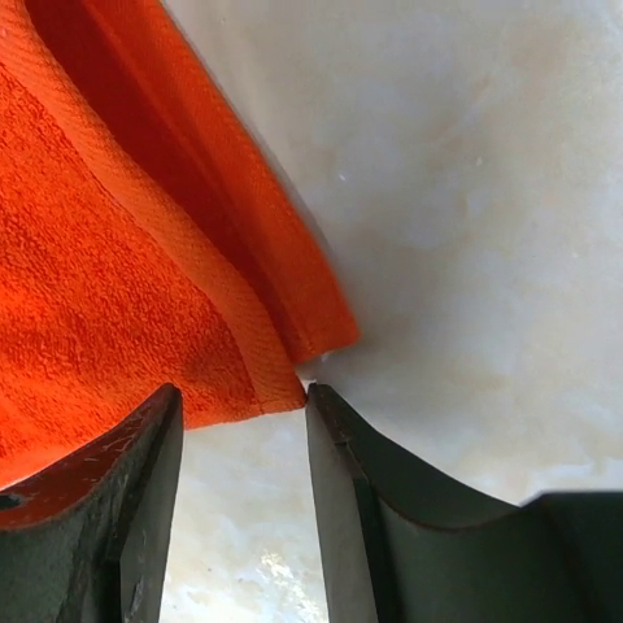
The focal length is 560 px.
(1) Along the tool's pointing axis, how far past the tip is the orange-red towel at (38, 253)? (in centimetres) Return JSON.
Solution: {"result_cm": 3.5}
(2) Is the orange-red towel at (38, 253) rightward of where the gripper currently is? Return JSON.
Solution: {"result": false}
